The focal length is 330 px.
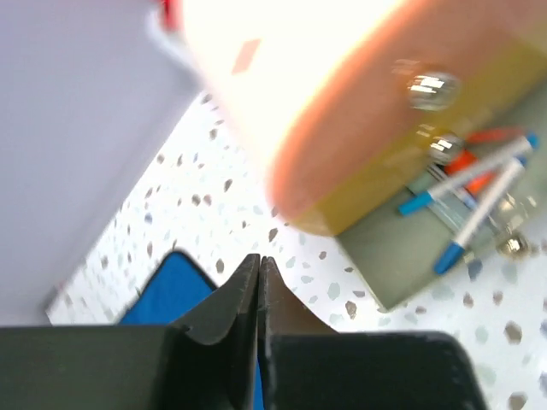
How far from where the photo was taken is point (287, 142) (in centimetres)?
15.9

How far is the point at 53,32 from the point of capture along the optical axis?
40.9 centimetres

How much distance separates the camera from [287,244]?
1.366 ft

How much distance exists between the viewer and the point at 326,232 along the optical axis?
269 mm

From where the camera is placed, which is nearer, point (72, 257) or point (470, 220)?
point (470, 220)

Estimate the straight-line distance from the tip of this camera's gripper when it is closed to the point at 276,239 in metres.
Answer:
0.278

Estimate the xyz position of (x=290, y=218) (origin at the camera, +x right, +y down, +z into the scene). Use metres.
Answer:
(0.007, 0.007, 0.218)

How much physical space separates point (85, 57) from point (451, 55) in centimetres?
47.0

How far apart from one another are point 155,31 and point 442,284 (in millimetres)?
486

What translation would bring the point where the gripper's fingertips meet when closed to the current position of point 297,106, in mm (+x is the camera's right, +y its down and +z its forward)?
(16, -70, 1)

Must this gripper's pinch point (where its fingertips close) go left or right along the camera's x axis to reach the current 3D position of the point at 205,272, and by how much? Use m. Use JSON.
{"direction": "left", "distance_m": 0.095}

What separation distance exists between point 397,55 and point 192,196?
0.413 meters

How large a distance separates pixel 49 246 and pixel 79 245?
0.049m

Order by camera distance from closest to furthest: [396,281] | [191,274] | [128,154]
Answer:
[396,281], [191,274], [128,154]

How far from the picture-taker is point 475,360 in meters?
0.301

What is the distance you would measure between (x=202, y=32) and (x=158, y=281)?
0.388m

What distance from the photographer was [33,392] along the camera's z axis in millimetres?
30

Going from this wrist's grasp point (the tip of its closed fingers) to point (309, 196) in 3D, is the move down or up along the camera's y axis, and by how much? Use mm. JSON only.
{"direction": "up", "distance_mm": 32}

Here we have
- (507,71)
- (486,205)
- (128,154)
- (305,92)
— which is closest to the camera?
(305,92)

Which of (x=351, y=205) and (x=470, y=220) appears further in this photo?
(x=470, y=220)

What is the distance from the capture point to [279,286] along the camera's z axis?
0.342ft

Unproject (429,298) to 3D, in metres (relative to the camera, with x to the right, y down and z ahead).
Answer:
(0.150, 0.090, 0.329)

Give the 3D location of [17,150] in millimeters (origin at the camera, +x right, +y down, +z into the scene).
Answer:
(-367, -80, 462)

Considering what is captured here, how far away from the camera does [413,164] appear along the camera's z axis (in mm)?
240

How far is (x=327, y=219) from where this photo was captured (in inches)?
9.76

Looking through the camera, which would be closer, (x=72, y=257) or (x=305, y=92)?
(x=305, y=92)
